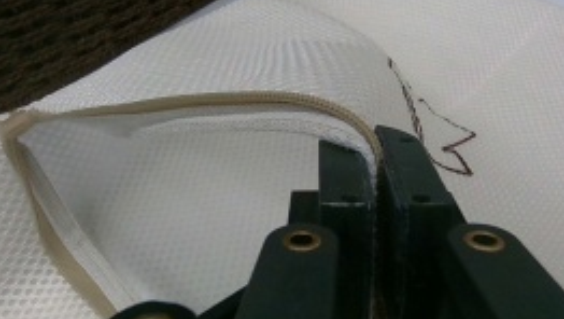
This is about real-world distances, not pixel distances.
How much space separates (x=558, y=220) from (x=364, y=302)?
14.3 centimetres

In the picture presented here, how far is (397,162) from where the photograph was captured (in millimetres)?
92

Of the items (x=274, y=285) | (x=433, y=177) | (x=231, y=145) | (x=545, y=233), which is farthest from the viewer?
(x=231, y=145)

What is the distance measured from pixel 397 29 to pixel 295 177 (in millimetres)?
132

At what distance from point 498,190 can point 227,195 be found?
0.396 feet

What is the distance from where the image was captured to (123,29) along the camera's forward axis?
11.49 inches

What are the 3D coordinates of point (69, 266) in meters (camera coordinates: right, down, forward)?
(-0.083, 0.042, 0.193)

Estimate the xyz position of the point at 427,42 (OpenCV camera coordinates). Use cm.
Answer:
(8.9, -7.1, 27.5)

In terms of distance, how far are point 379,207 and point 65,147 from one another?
15.3 cm

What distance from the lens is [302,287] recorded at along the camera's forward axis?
0.204 feet

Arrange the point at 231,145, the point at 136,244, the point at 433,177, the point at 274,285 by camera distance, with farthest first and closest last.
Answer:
the point at 231,145
the point at 136,244
the point at 433,177
the point at 274,285

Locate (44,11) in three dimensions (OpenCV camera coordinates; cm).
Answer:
(-12.5, -7.8, 25.5)

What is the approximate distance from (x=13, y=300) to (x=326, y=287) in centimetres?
16.6

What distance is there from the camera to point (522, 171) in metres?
0.205

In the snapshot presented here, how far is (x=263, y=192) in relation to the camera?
21.4 centimetres

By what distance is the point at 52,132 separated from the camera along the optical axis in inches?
7.68

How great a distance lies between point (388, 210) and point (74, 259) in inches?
6.01

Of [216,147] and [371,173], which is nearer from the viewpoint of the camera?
[371,173]

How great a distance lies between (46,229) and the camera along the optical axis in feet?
0.650

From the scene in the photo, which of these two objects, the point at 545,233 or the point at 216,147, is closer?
the point at 545,233

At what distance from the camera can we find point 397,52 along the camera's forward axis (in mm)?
271

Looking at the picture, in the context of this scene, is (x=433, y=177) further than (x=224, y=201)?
No

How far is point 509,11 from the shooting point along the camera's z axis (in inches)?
11.27
